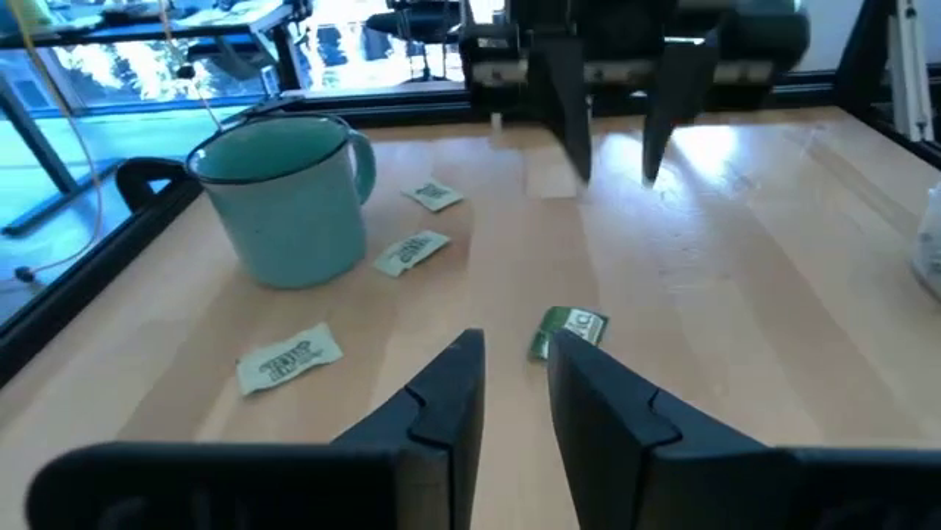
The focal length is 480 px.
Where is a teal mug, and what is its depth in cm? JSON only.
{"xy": [285, 199], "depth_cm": 30.6}
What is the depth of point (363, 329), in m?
0.314
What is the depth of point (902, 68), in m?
0.484
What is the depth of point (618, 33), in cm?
26.9
